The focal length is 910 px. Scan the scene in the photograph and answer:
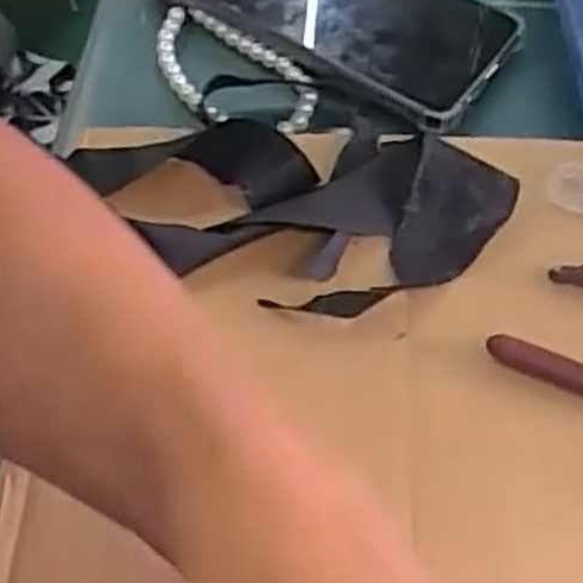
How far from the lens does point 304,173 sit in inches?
13.10

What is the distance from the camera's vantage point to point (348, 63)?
0.380m

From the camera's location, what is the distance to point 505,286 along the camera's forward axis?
1.062ft

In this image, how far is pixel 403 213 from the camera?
334mm

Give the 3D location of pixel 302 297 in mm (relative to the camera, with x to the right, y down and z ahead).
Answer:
(4, 2, 313)

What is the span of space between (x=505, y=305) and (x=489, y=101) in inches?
4.15

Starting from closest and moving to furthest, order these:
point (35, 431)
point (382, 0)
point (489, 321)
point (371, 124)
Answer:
point (35, 431), point (489, 321), point (371, 124), point (382, 0)

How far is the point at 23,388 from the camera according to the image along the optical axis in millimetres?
195

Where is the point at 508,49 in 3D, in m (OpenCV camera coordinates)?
(0.096, -0.107, 0.396)

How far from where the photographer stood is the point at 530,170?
1.133 ft

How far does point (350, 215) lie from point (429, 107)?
0.236 ft

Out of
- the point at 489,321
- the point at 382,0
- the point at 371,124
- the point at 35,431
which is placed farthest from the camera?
the point at 382,0

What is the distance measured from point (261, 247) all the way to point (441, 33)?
14.4cm

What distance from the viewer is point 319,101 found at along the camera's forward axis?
38.4 cm

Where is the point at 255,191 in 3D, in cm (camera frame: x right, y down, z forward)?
(-1.3, -3.7, 33.1)

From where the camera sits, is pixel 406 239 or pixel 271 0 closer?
pixel 406 239

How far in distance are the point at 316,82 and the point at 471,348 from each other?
0.453 ft

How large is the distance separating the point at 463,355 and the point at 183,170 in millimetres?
127

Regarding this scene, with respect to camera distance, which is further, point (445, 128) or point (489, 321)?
point (445, 128)

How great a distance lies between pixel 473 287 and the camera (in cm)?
32.2

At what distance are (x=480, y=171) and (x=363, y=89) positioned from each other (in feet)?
0.234

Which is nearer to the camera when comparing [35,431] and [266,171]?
[35,431]

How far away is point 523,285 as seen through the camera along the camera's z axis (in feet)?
1.061
